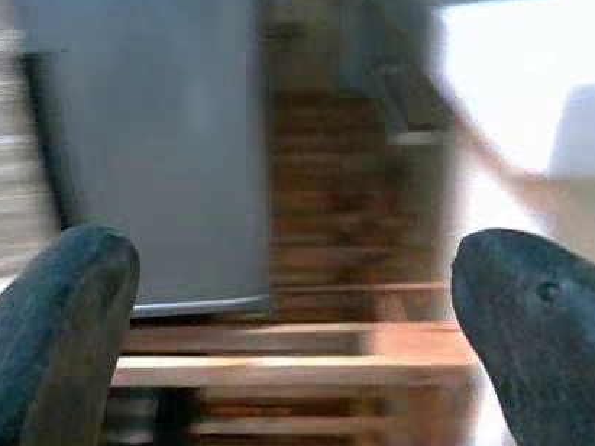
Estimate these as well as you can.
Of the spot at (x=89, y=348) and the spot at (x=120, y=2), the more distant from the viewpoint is the spot at (x=120, y=2).
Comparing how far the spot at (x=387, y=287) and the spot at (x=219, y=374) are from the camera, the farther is the spot at (x=387, y=287).
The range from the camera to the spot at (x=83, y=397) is 7.4cm.
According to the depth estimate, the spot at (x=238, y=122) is 26.9cm from the camera.
